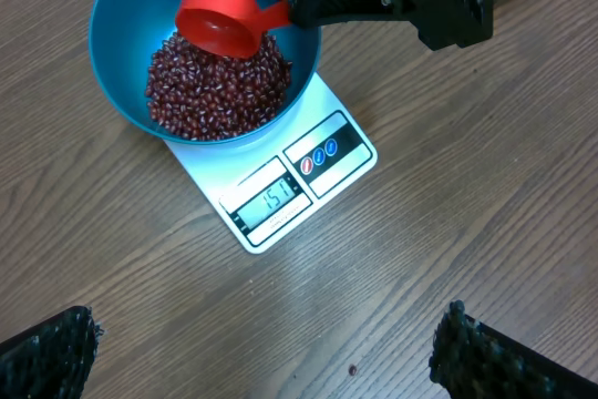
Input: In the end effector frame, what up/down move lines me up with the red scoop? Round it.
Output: 3 in up
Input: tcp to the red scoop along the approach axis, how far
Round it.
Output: 9 in
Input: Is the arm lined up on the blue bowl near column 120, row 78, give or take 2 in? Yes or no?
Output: no
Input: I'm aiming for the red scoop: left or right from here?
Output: left
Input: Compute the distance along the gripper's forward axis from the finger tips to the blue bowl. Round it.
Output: 9 in
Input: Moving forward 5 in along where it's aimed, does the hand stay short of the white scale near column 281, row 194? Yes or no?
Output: yes
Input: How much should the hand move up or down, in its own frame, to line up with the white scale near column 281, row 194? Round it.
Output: 3 in down
